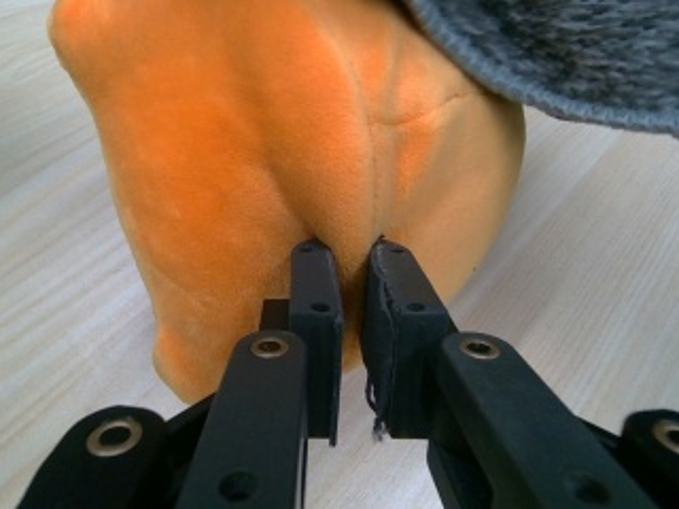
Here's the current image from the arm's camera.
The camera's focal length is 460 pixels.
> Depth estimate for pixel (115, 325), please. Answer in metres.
0.16 m
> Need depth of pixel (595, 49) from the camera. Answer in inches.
4 in
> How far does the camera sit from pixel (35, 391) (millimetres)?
148 mm
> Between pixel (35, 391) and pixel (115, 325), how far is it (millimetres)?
33 mm
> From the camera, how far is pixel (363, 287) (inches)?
4 in
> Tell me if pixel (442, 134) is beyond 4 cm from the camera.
yep
